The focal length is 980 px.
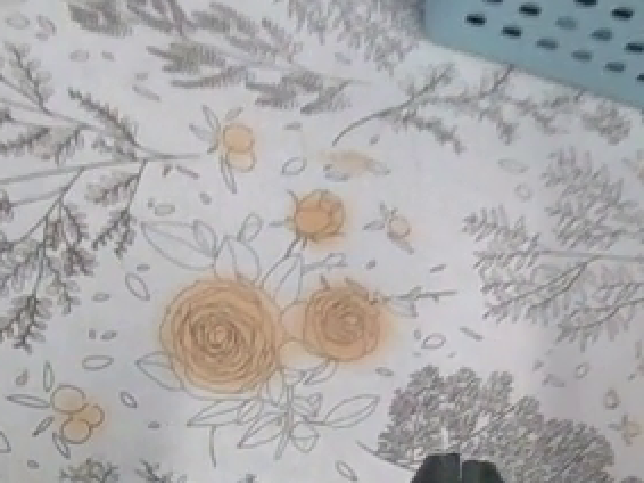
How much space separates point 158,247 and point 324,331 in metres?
0.060

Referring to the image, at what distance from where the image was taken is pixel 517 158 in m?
0.382

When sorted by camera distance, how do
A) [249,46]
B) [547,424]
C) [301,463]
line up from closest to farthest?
[301,463]
[547,424]
[249,46]

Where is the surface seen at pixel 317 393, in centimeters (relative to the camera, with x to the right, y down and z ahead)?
(-0.1, 5.1, 32.7)

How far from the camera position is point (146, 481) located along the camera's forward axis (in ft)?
0.995

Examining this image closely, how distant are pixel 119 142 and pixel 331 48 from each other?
8.7cm

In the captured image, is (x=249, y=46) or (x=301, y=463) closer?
(x=301, y=463)

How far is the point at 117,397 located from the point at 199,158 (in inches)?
3.42

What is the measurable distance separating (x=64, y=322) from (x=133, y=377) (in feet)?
0.086

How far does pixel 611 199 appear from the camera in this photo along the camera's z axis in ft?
1.268

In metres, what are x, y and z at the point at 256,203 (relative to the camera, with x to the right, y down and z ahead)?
(-0.021, -0.012, 0.346)

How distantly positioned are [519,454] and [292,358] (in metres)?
0.087

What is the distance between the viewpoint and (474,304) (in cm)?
35.4

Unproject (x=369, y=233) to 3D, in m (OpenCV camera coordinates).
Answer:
(0.018, -0.002, 0.353)

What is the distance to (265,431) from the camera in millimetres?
318

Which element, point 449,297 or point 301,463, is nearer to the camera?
point 301,463

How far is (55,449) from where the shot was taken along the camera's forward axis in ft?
0.987

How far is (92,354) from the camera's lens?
31.4 centimetres

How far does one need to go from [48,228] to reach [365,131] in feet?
0.379

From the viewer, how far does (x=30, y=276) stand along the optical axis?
318mm

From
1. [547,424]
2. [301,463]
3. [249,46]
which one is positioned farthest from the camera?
[249,46]

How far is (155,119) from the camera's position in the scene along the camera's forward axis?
349mm
